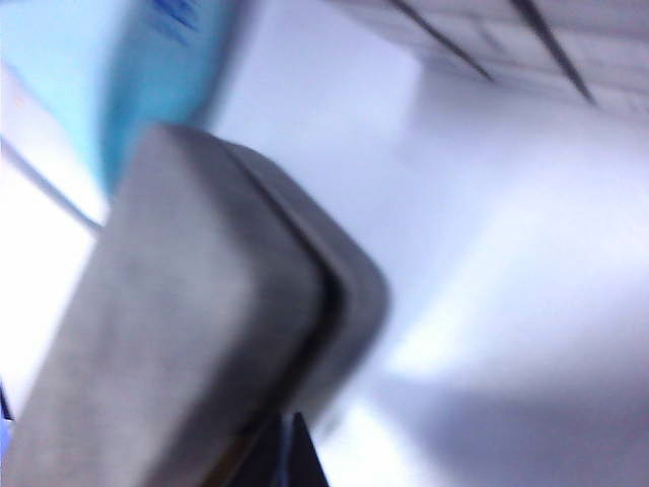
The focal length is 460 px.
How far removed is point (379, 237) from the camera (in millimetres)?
106

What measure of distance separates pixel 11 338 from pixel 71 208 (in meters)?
0.11

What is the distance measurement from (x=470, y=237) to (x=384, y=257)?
2.1 cm

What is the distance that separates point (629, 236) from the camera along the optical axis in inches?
2.96

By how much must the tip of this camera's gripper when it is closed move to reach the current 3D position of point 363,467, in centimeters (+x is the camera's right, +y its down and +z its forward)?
(1.7, 1.5, 1.2)

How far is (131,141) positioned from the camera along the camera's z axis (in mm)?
137

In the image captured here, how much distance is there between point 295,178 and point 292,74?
2.9 cm

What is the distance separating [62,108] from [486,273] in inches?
5.07

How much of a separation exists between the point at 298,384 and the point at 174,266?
0.04 metres

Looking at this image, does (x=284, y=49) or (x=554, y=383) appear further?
(x=284, y=49)

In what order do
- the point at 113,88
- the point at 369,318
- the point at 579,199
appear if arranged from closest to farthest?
the point at 579,199 → the point at 369,318 → the point at 113,88

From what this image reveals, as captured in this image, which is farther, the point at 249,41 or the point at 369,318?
the point at 249,41

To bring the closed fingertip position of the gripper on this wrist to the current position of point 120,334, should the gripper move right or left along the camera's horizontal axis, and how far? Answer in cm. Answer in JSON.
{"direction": "left", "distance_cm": 3.9}

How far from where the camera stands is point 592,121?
0.258ft

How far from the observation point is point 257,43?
5.35 inches

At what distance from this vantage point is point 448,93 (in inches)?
3.78

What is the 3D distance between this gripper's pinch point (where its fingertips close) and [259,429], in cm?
1.3

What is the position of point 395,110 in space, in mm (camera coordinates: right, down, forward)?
(15, -30, 105)

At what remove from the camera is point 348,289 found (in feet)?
0.32

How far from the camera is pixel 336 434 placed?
4.47 inches

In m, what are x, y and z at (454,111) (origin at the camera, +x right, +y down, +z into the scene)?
(0.026, -0.027, 0.095)

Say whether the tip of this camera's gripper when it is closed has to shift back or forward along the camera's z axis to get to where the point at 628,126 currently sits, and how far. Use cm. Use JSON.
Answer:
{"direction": "back", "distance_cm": 2.1}

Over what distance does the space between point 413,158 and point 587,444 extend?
63mm

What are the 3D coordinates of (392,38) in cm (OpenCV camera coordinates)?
(1.4, -4.6, 10.5)

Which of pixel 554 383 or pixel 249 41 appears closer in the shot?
pixel 554 383

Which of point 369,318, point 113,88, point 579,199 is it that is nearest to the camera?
point 579,199

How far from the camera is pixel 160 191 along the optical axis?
0.10 meters
